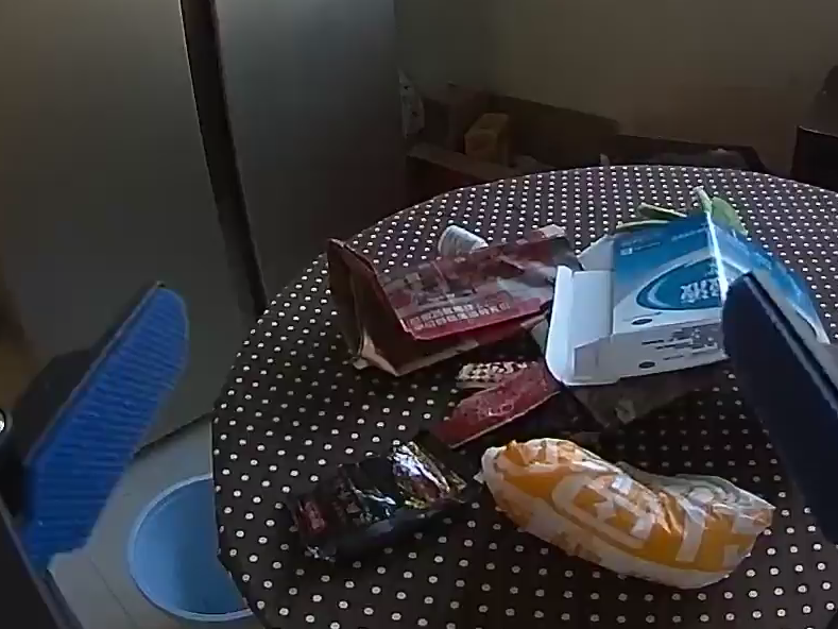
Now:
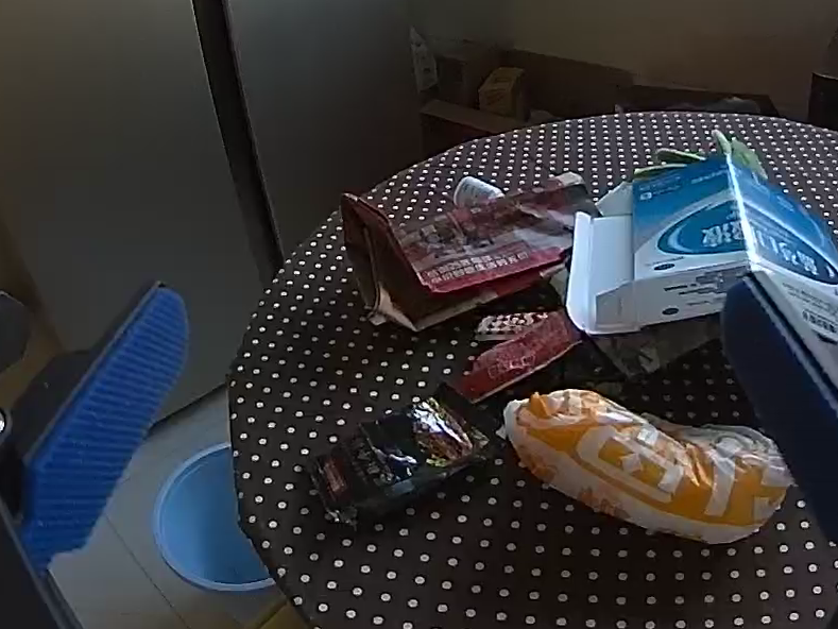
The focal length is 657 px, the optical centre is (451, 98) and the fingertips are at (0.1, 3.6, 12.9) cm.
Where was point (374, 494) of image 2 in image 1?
[353, 533]
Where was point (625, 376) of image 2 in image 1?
[600, 426]
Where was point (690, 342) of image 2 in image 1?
[666, 395]
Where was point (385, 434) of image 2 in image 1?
[365, 475]
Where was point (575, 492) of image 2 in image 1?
[549, 536]
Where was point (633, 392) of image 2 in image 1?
[608, 442]
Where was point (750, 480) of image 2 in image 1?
[720, 528]
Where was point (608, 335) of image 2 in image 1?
[585, 386]
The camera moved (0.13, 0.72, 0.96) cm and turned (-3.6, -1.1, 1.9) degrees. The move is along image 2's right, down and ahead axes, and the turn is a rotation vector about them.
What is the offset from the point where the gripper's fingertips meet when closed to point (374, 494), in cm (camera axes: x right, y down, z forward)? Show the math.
Match in image 1: (353, 533)
Lens distortion: too large to triangulate
Depth ≈ 26.3 cm
Right of the camera ≈ -3.6 cm
Down from the camera ≈ 18.4 cm
Offset = (right, down, depth) - fingertips = (-3.6, 18.4, 26.3) - (0.1, 3.6, 12.9) = (-3.7, 14.8, 13.4) cm
Between the fingers? no
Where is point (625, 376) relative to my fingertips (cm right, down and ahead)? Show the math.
Match in image 1: (600, 426)
Lens distortion: too large to triangulate
Depth ≈ 32.0 cm
Right of the camera ≈ 9.3 cm
Down from the camera ≈ 14.9 cm
Offset = (right, down, depth) - fingertips = (9.3, 14.9, 32.0) - (0.1, 3.6, 12.9) = (9.2, 11.3, 19.1) cm
Between the fingers? no
